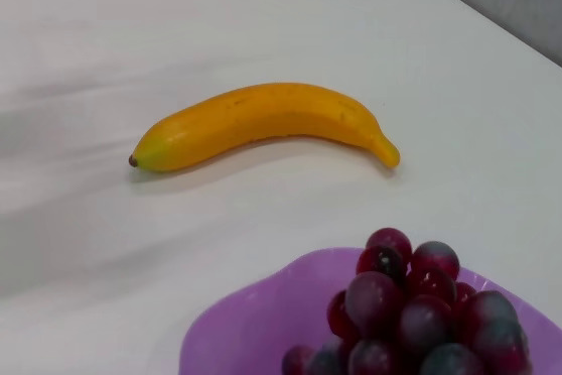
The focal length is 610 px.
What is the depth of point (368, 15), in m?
0.68
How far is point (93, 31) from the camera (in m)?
0.56
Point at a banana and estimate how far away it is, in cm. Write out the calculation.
Location: (262, 122)
Edges: (149, 129), (379, 125)
Span in the image = √((379 − 149)² + (129 − 125)²) = 230 px
Physical span ≈ 17.2 cm
Distance from the camera = focal length × physical span / span in the image = 610 × 17.2 / 230 = 45.6 cm
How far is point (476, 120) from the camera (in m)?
0.55
